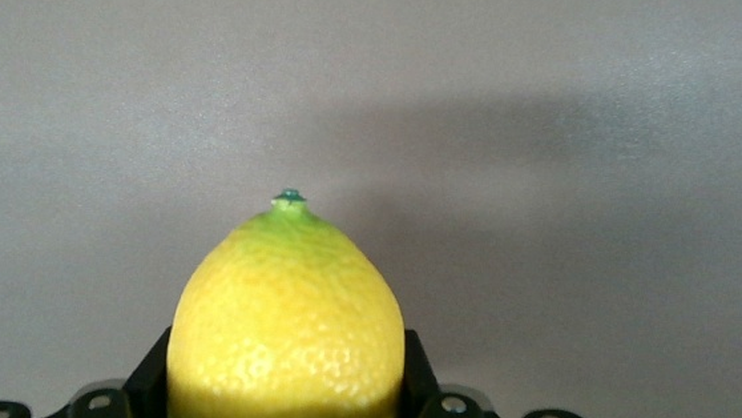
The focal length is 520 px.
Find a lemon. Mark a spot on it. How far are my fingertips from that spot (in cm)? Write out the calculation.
Where the fingertips would meet: at (290, 367), depth ≈ 16.4 cm
Lemon: at (287, 338), depth ≈ 10.9 cm
Forward = object depth - fingertip depth = 10.9 - 16.4 = -5.5 cm
Right of the fingertips ≈ 0.3 cm
Down from the fingertips ≈ -2.7 cm
Distance = sqrt(forward^2 + right^2 + down^2) = sqrt((-5.5)^2 + 0.3^2 + (-2.7)^2) = 6.1 cm
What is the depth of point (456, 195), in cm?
23.4
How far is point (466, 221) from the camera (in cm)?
23.5
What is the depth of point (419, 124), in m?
0.232
